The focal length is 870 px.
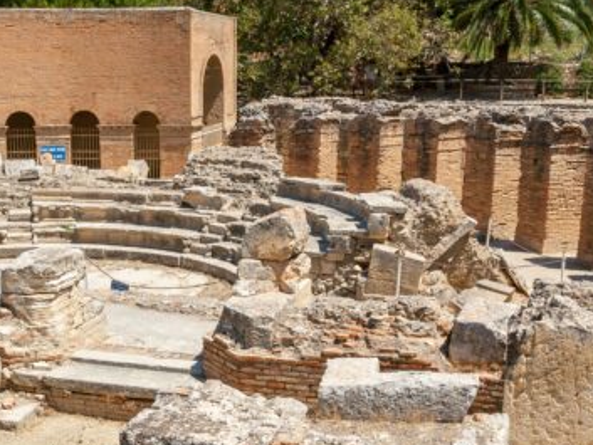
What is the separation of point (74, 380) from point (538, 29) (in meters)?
26.8

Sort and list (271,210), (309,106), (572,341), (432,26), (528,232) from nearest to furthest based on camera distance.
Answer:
(572,341) → (271,210) → (528,232) → (309,106) → (432,26)

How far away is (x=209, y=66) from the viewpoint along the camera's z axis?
27.0 metres

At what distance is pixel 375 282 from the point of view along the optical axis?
41.1 feet

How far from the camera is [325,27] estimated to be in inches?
1190

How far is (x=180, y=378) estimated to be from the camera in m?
7.73

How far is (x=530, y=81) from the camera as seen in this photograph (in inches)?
1270

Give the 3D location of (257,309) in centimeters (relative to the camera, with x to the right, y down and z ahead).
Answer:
(-33, 72, 718)

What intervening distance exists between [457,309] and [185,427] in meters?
4.34

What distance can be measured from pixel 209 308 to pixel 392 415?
6.11m

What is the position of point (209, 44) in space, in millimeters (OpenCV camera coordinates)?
(-2588, -5265, 25345)

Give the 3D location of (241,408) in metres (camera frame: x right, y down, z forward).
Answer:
(-0.28, 0.92, 4.30)

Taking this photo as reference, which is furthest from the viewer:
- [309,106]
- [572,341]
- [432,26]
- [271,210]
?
[432,26]

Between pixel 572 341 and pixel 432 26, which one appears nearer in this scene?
pixel 572 341

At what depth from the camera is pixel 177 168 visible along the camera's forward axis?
24.7 meters

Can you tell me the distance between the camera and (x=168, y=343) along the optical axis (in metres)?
9.17

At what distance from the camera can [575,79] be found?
1343 inches

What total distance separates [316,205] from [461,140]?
571 cm

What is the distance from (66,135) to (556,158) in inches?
541

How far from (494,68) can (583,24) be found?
406cm

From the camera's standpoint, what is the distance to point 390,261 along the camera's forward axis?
40.6 feet

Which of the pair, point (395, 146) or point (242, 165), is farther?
point (395, 146)

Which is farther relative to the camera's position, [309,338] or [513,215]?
[513,215]
